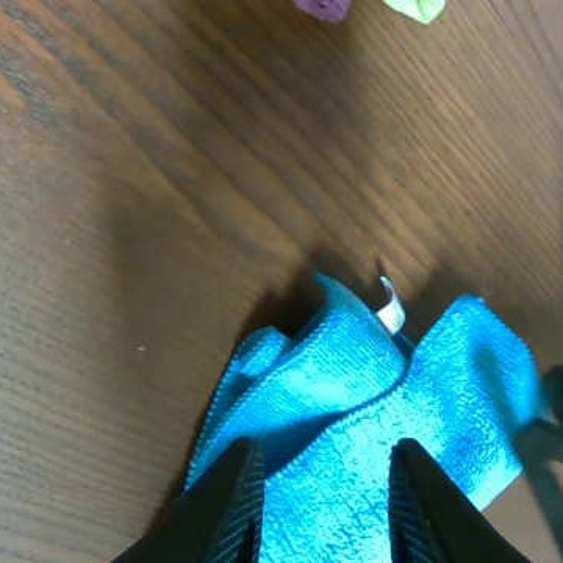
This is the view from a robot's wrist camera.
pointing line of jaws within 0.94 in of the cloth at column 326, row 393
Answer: no
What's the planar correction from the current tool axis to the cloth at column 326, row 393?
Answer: right: 0.2 cm; down: 5.6 cm
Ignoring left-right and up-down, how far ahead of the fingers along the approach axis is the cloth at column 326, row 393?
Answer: 9.1 cm
